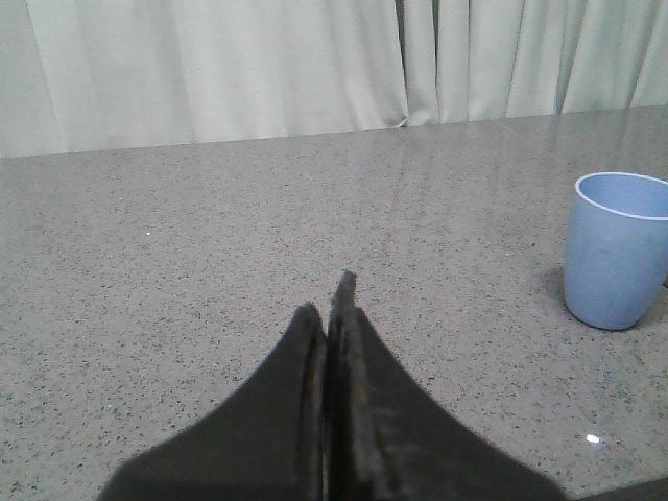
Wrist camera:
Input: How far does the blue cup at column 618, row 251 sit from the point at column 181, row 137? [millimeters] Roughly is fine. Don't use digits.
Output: six hundred thirty-one millimetres
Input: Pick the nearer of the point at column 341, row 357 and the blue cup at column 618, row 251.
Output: the point at column 341, row 357
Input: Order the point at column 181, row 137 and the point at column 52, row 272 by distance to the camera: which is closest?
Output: the point at column 52, row 272
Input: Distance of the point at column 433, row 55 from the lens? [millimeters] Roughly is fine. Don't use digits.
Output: eight hundred eleven millimetres
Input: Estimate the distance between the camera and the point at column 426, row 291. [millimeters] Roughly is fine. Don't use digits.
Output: four hundred forty-eight millimetres
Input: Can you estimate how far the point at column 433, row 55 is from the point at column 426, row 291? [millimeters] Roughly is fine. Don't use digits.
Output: four hundred ninety-four millimetres
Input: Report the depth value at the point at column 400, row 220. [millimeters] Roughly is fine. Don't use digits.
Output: five hundred sixty-five millimetres
